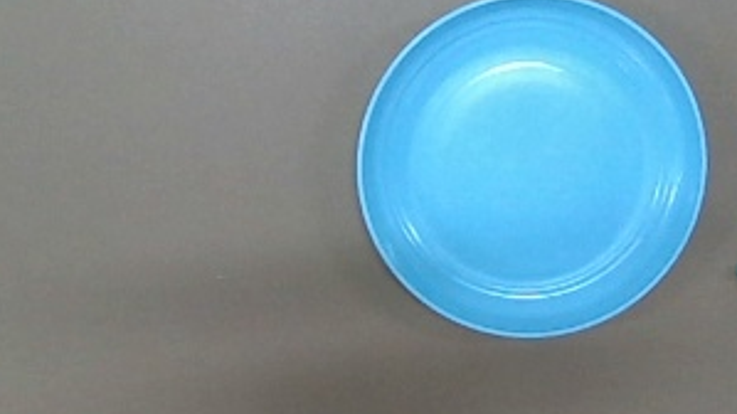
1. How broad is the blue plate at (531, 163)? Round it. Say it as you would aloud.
twenty centimetres
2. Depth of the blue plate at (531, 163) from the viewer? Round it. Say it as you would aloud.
fifty-six centimetres
